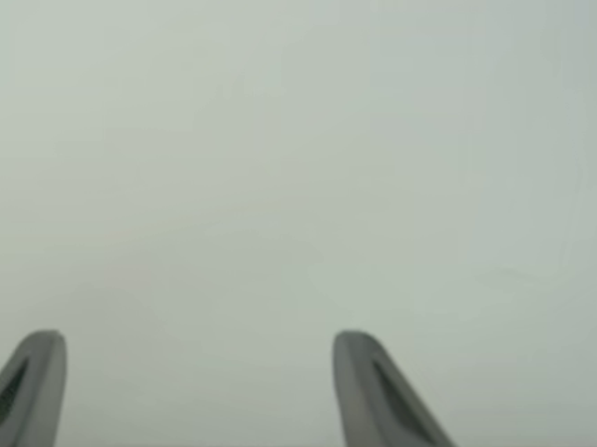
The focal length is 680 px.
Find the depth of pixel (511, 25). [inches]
around 22 inches
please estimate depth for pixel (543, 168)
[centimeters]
around 58 centimeters
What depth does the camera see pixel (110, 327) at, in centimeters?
around 59 centimeters
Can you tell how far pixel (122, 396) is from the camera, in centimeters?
around 60 centimeters
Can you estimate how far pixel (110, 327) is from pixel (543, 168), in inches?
around 15 inches
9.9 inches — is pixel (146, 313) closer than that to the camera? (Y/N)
N
